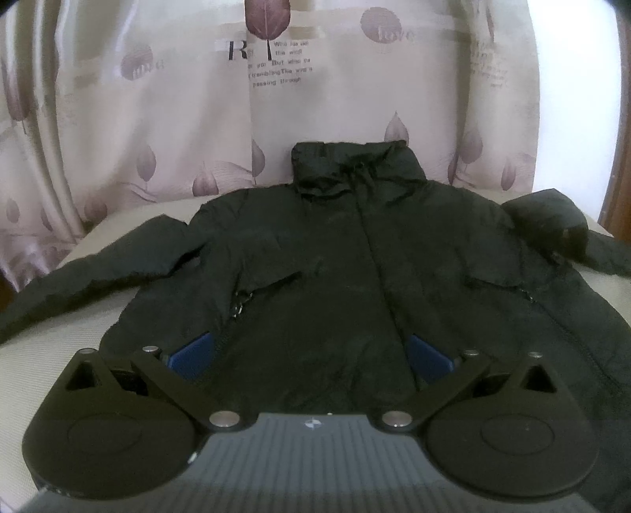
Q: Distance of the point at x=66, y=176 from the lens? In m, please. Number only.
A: 0.42
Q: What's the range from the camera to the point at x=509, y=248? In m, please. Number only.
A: 0.32
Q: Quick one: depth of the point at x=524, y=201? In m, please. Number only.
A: 0.37
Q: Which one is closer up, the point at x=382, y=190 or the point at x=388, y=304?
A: point at x=388, y=304
